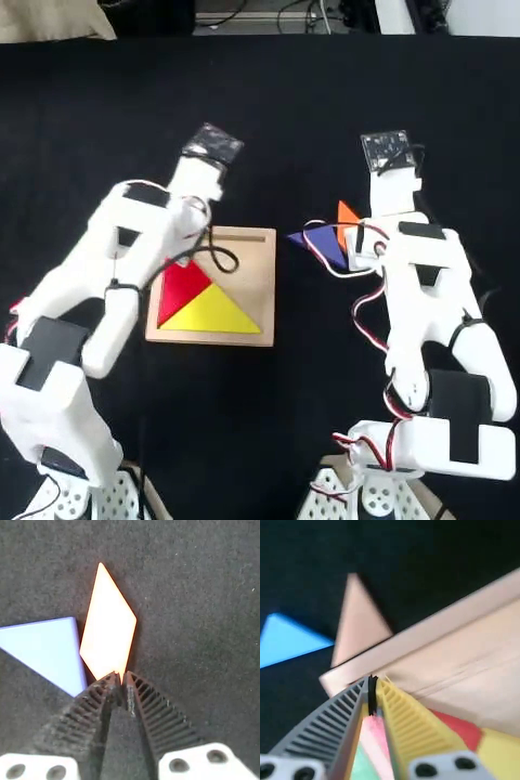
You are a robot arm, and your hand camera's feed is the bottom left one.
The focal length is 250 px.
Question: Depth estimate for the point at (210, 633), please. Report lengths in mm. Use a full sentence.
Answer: The distance from the camera to the point at (210, 633) is 141 millimetres.

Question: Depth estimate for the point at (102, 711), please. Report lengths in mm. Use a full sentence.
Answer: The distance from the camera to the point at (102, 711) is 100 millimetres.

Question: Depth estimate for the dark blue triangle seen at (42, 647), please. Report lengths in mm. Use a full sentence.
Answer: The distance from the camera to the dark blue triangle seen at (42, 647) is 134 millimetres.

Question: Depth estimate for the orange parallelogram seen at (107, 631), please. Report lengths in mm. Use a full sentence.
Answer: The distance from the camera to the orange parallelogram seen at (107, 631) is 133 millimetres.

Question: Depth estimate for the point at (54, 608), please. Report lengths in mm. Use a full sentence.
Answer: The distance from the camera to the point at (54, 608) is 138 millimetres.

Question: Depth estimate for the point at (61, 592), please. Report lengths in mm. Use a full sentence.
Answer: The distance from the camera to the point at (61, 592) is 137 millimetres.

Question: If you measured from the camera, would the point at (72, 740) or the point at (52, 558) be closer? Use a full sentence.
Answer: Of the two, the point at (72, 740) and the point at (52, 558), the one nearest the camera is the point at (72, 740).

